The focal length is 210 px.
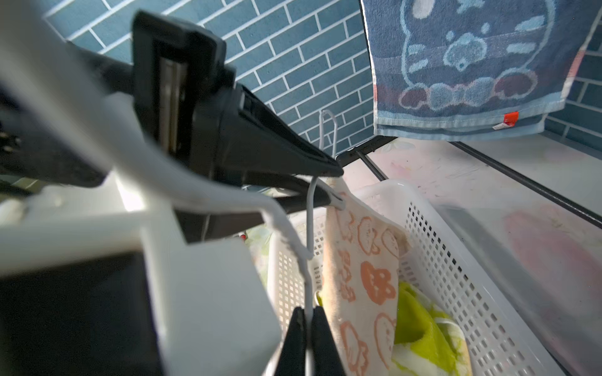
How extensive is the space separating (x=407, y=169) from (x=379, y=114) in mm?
181

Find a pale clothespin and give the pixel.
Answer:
(337,200)

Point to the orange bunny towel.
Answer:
(361,270)

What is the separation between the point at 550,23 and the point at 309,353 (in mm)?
384

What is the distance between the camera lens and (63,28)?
0.429 metres

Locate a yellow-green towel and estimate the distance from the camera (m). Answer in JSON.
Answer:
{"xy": [420, 325], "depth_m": 0.261}

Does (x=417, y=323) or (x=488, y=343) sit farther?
(x=417, y=323)

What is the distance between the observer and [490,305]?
21.3 centimetres

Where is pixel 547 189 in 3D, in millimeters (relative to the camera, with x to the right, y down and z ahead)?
(411, -9, 356)

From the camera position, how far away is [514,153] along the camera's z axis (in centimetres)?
42.9

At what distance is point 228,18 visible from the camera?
1.556 feet

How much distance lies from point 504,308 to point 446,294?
8.6 cm

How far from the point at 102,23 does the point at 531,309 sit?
86.5 centimetres

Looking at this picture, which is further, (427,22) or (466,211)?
(466,211)

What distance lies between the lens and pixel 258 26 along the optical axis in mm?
494

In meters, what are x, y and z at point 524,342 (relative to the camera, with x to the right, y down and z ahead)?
(0.192, 0.120, 0.183)

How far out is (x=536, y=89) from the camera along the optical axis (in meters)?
0.269

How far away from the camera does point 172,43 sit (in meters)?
0.077

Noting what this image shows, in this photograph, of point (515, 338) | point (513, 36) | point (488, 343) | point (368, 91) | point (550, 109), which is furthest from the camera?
point (368, 91)

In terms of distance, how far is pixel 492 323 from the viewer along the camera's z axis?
0.212 metres
